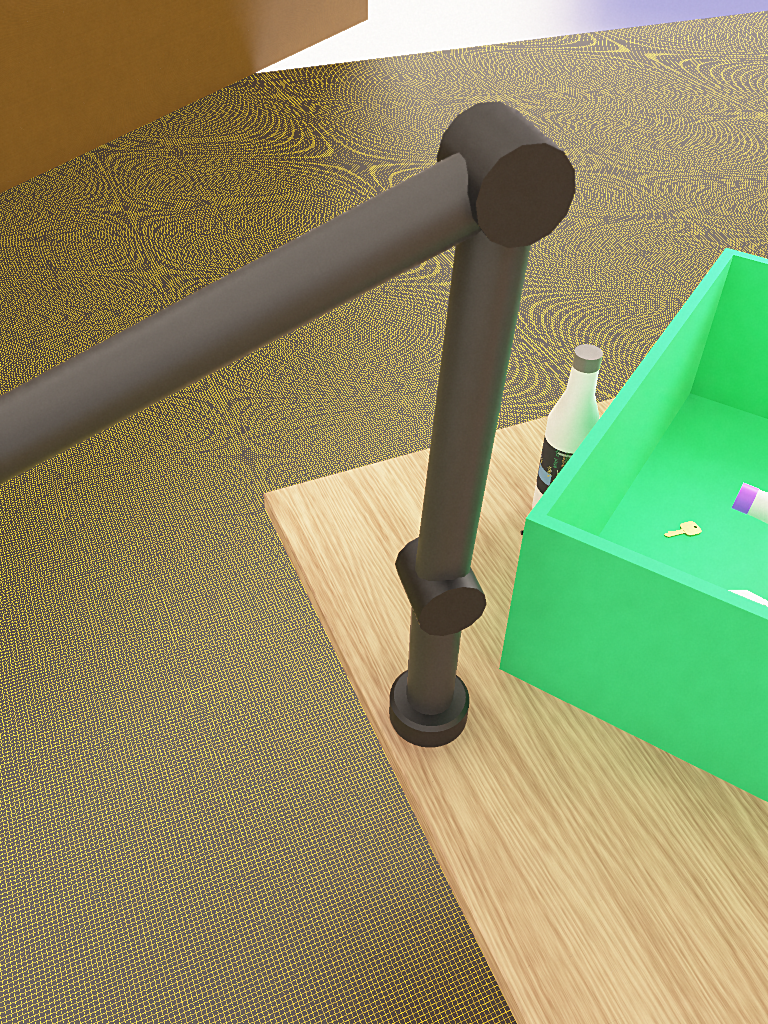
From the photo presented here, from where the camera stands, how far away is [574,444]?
98.9 centimetres

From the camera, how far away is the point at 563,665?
860 millimetres

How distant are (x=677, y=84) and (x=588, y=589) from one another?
16.007 feet

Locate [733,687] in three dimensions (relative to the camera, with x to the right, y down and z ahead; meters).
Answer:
(0.299, 0.150, 0.754)

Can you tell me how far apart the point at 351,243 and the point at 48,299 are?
2.88 metres

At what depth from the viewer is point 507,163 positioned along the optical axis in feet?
1.53

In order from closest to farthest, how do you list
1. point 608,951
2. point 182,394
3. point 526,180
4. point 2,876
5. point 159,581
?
1. point 526,180
2. point 608,951
3. point 2,876
4. point 159,581
5. point 182,394

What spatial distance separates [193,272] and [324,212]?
68.2 centimetres

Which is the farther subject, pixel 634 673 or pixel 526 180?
pixel 634 673

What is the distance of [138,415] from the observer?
8.532ft

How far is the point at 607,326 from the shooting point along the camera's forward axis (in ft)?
9.83

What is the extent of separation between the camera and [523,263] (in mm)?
529

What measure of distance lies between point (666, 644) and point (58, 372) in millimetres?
542

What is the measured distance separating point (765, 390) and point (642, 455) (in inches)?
9.43

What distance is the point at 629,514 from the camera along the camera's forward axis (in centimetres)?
109.0

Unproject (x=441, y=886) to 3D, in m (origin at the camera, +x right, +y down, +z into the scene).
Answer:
(0.105, 0.684, 1.607)

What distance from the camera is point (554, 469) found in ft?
3.35

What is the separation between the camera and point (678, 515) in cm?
109.0

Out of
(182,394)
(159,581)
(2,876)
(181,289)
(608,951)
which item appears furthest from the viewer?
(181,289)

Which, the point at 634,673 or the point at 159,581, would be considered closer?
the point at 634,673

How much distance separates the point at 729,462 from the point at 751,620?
516 mm

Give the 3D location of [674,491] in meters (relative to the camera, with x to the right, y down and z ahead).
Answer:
(0.370, -0.026, 1.122)
